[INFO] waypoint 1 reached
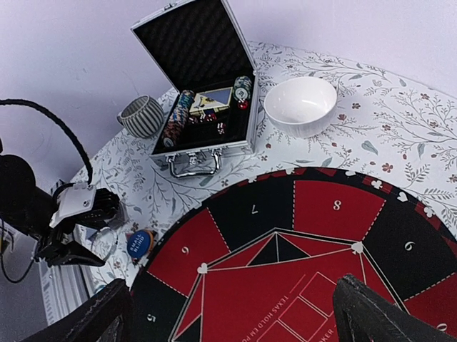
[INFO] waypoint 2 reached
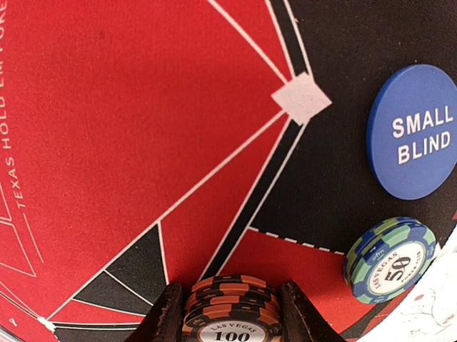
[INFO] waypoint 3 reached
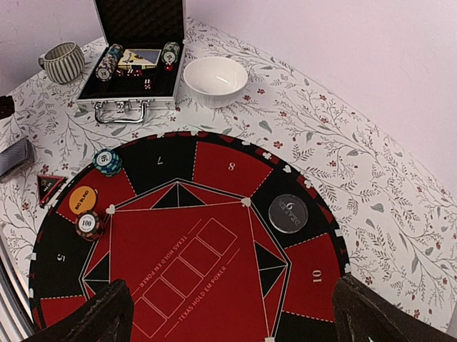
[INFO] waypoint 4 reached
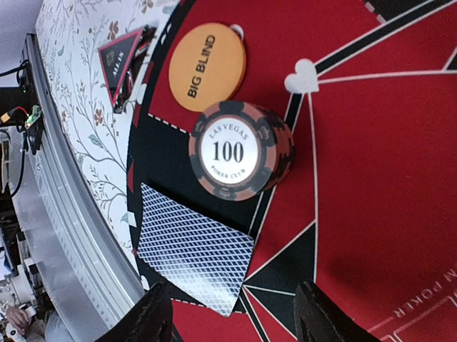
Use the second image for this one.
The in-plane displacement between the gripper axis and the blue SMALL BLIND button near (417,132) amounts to 6.2 cm to the right and 7.1 cm up.
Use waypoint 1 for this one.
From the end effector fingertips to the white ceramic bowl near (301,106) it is 35.9 cm.
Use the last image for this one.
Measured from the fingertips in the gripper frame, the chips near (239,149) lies 0.3 cm to the right, 5.5 cm up and 2.3 cm forward.
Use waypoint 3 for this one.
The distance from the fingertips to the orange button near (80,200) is 32.6 cm.
